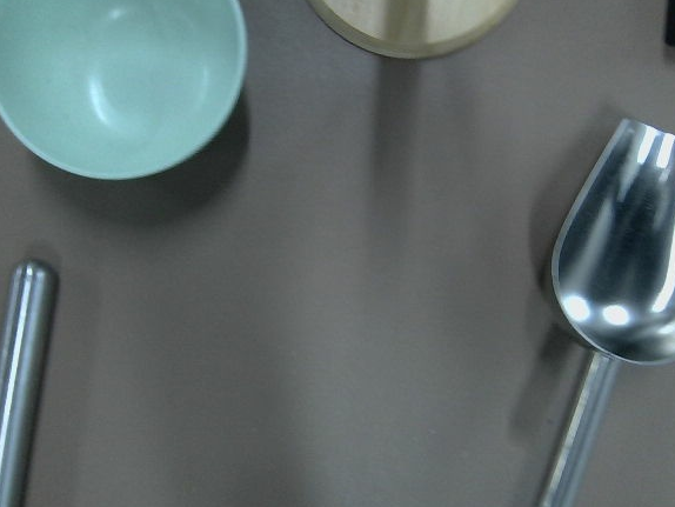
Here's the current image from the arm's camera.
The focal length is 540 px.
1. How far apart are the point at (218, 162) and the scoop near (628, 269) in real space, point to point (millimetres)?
The scoop near (628, 269) lies at a distance from the point at (218, 162) of about 252 millimeters.
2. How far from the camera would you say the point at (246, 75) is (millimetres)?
The estimated depth of the point at (246, 75) from the camera is 334 millimeters.
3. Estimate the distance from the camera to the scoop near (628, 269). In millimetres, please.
From where the picture was taken, the scoop near (628, 269) is about 317 millimeters away.
